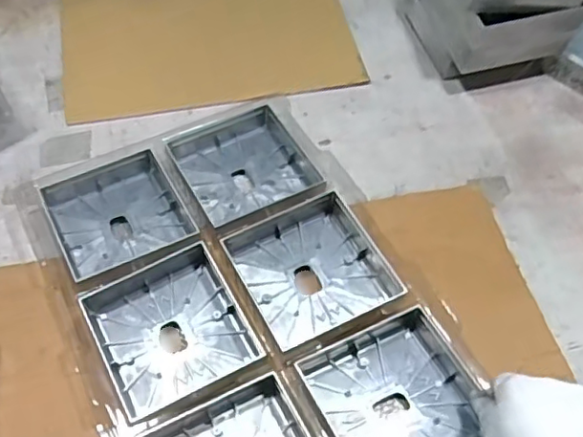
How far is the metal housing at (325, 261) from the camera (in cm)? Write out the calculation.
Edge pixels: (252, 298), (369, 239)
True size ≈ 13.1 cm
Apparent size = √((369 − 252)² + (298 − 239)²) = 131 px
Focal length ≈ 590 px
Distance from the camera = focal length × true size / apparent size = 590 × 13.1 / 131 = 59.0 cm
